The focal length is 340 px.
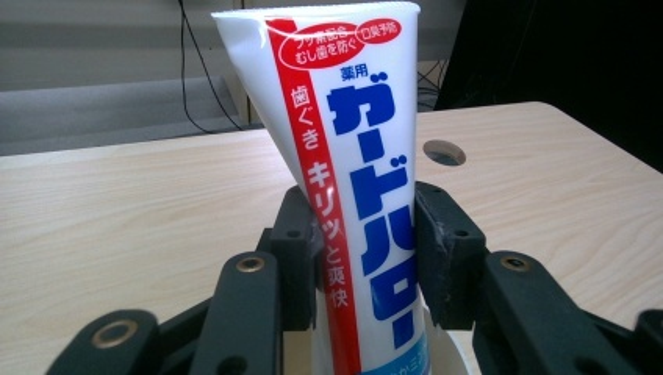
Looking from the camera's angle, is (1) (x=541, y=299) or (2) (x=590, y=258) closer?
(1) (x=541, y=299)

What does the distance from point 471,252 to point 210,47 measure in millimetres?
1286

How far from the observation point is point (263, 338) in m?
0.052

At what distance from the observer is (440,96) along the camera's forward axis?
1.556 meters

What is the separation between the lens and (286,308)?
7.8 cm

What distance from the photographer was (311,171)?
0.274ft

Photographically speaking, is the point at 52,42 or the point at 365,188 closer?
the point at 365,188

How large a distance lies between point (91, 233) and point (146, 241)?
0.138 ft

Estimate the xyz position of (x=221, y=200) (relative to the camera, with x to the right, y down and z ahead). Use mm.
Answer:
(-95, 11, 292)

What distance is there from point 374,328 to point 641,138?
117.5cm

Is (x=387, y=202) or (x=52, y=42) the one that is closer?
(x=387, y=202)

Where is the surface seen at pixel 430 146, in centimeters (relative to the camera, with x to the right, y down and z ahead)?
(11.5, -4.9, 39.5)

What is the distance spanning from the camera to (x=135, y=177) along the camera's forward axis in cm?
30.1

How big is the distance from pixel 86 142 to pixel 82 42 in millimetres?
381

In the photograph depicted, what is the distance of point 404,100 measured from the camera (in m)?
0.086

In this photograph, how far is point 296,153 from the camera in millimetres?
83

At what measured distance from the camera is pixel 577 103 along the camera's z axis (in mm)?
1037

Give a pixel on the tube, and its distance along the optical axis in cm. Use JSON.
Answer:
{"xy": [368, 194], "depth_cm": 8.6}
